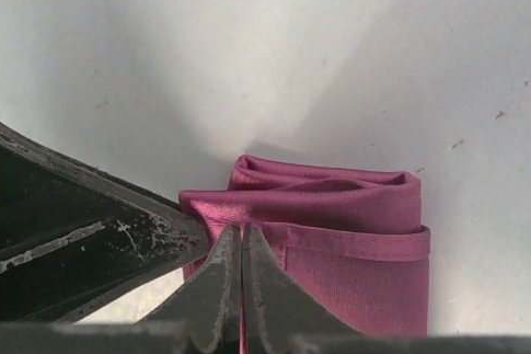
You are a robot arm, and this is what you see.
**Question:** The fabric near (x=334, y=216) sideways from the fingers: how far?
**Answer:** right by 0.028 m

